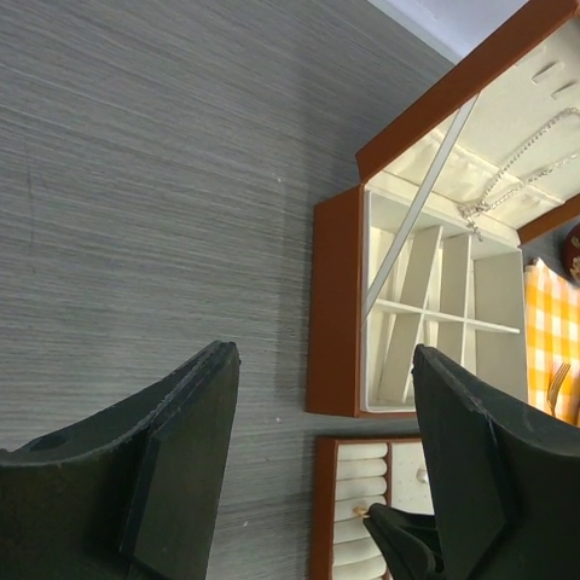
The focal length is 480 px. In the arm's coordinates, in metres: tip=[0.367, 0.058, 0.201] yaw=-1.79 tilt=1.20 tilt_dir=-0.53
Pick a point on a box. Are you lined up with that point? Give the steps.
Box: pixel (546, 123)
Spot straight below the gripper: (137, 373)
Gap right in the image ≈ 0.230 m
Gap up in the image ≈ 0.182 m
Image right, in the arm's axes = (cos(yaw), sin(yaw)) = (cos(-1.79), sin(-1.79)) = (-0.217, -0.976)
Image up, in the arm's axes = (-sin(yaw), cos(yaw)) = (0.976, -0.217)
Move = gap right × image right + gap up × image up = 0.230 × (-0.217, -0.976) + 0.182 × (0.976, -0.217) = (0.128, -0.264) m
New position = tip + move = (0.367, 0.058) + (0.128, -0.264) = (0.495, -0.206) m
Distance to move = √(0.128² + (-0.264)²) = 0.293 m
Lined up (within 0.02 m)? 0.293 ≥ 0.02, so no
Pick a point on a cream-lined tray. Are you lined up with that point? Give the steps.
Cream-lined tray: pixel (361, 474)
Spot straight below the gripper: (137, 373)
Gap right in the image ≈ 0.172 m
Gap up in the image ≈ -0.074 m
Image right, in the arm's axes = (cos(yaw), sin(yaw)) = (cos(-1.79), sin(-1.79)) = (-0.217, -0.976)
Image up, in the arm's axes = (-sin(yaw), cos(yaw)) = (0.976, -0.217)
Move = gap right × image right + gap up × image up = 0.172 × (-0.217, -0.976) + (-0.074) × (0.976, -0.217) = (-0.110, -0.152) m
New position = tip + move = (0.367, 0.058) + (-0.110, -0.152) = (0.257, -0.094) m
Distance to move = √((-0.110)² + (-0.152)²) = 0.188 m
Lined up (within 0.02 m)? 0.188 ≥ 0.02, so no
